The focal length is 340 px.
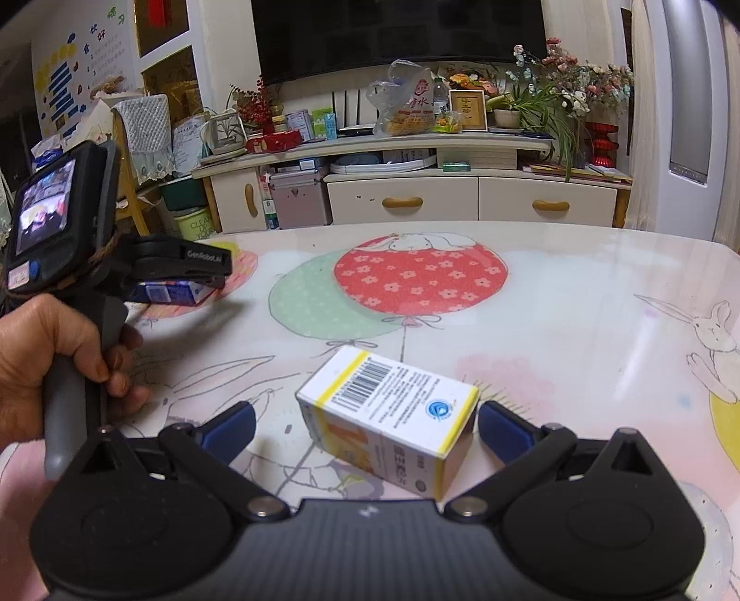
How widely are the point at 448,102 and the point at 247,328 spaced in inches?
48.51

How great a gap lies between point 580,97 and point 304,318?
1.304 meters

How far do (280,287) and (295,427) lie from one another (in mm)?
147

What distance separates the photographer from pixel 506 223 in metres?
0.336

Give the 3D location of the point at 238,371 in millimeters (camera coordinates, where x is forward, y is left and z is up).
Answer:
(202, 81, -29)

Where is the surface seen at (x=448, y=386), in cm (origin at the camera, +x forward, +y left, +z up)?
(11.5, -2.7, -2.1)

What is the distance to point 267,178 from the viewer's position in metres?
1.221

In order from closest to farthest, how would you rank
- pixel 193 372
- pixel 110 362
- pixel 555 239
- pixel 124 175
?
pixel 110 362 < pixel 193 372 < pixel 555 239 < pixel 124 175

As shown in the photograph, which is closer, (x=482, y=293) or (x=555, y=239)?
(x=482, y=293)

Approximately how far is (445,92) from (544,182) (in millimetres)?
496

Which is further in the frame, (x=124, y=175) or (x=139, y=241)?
(x=124, y=175)

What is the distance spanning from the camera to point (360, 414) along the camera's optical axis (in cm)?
11.0

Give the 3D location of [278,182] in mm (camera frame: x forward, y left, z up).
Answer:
(1201, 347, 542)

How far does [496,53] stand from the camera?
96.7 cm

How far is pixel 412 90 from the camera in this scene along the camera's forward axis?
3.169 feet

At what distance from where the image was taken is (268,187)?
1247 millimetres

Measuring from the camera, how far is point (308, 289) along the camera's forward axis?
272 mm

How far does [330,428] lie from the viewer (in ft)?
0.391

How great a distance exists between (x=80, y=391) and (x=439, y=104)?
4.288ft

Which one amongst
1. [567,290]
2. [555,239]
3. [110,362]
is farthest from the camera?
[555,239]

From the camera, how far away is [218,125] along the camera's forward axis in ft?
4.079

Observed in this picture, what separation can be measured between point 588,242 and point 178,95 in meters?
1.977

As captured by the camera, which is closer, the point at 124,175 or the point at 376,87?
the point at 376,87
